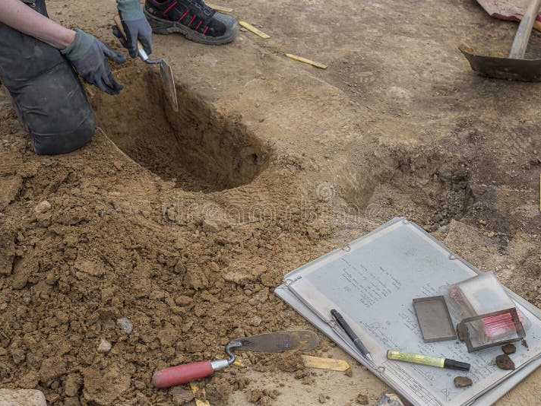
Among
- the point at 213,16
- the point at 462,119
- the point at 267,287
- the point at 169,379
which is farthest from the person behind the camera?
the point at 213,16

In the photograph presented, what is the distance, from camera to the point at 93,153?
126 inches

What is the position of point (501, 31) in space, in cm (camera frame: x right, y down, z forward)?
(216, -161, 484)

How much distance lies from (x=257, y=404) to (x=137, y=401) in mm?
471

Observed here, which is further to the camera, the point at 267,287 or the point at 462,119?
the point at 462,119

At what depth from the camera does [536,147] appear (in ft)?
11.0

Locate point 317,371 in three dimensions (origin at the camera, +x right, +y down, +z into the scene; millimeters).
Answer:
(193, 695, 2144)

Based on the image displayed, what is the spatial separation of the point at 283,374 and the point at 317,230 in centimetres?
85

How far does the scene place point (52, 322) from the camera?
220cm

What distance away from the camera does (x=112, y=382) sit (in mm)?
2074

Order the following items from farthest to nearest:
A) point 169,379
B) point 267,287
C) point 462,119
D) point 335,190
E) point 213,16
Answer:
point 213,16, point 462,119, point 335,190, point 267,287, point 169,379

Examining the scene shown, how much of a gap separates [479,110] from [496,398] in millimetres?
2263

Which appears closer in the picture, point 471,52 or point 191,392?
point 191,392

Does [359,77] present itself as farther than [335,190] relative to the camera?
Yes

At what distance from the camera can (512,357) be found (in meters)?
2.14

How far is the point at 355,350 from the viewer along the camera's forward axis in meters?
2.17

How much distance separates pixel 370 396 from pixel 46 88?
2.41m

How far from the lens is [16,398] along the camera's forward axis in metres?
1.90

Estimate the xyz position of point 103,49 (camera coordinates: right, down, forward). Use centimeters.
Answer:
(-99, -91, 311)

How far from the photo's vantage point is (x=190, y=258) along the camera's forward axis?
8.24 ft

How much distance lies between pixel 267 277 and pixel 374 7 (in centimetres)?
359

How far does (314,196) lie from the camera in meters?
2.92

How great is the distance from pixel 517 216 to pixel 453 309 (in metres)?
0.92
